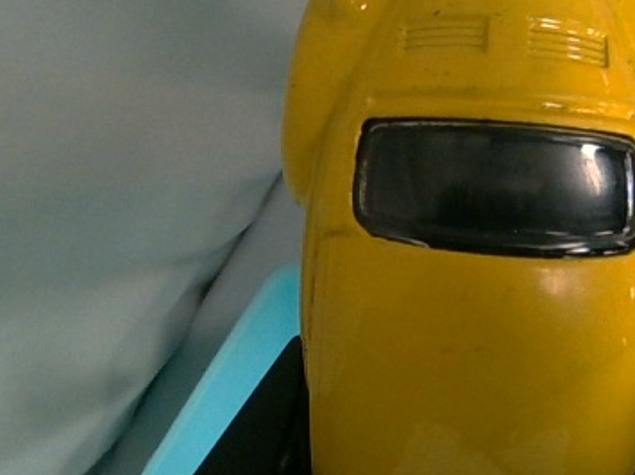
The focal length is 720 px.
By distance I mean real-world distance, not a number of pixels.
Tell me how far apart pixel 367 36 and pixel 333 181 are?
16mm

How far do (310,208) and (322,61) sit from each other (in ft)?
0.05

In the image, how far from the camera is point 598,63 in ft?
0.21

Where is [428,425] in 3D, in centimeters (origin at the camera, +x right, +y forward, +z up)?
(1.1, 7.0, -1.8)

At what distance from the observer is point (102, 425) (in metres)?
0.32

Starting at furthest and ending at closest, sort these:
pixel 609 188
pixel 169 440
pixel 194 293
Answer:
pixel 194 293 > pixel 169 440 > pixel 609 188

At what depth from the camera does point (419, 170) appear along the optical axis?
67 millimetres

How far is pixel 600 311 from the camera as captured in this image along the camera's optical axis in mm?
65

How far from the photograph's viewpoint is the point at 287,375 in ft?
0.27

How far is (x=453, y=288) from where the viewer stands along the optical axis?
0.07 metres

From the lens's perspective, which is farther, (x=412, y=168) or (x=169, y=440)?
(x=169, y=440)

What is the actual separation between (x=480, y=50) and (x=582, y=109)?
0.01 meters

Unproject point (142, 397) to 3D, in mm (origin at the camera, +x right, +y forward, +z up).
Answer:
(-85, 364, -78)

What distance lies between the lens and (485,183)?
0.214 feet

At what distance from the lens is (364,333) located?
0.07 metres

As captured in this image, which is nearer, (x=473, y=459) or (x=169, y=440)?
(x=473, y=459)

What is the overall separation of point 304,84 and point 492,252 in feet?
0.09

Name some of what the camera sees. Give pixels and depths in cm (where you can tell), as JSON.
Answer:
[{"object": "teal box", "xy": [194, 438]}, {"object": "toy", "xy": [496, 290], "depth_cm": 6.5}]
